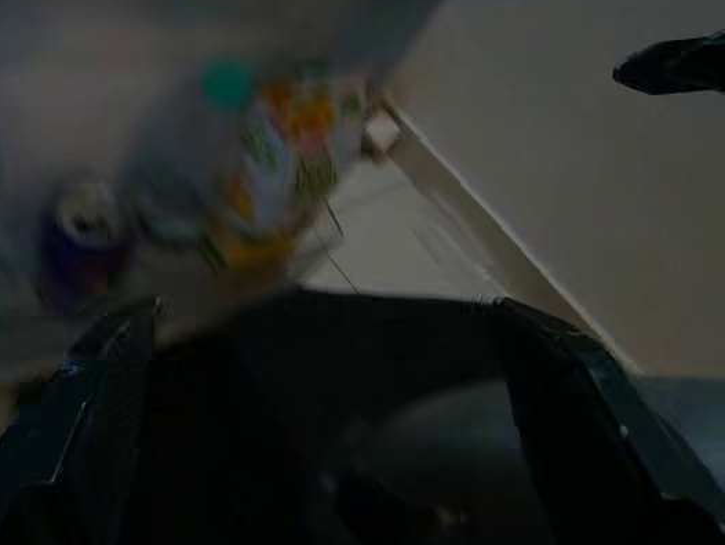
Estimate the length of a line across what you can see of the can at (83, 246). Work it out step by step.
Real span ≈ 6.4 cm
Endpoints: (40, 244), (131, 250)
Apparent span = √((131 - 40)² + (250 - 244)²) = 91 px
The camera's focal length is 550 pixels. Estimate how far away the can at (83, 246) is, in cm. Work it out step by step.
Distance = focal length × real span / apparent span = 550 × 6.4 / 91 = 38.7 cm
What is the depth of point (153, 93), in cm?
34.0
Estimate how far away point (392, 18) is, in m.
0.379
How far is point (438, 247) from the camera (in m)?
1.168
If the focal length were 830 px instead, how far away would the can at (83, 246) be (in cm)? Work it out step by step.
Distance = focal length × real span / apparent span = 830 × 6.4 / 91 = 58.4 cm
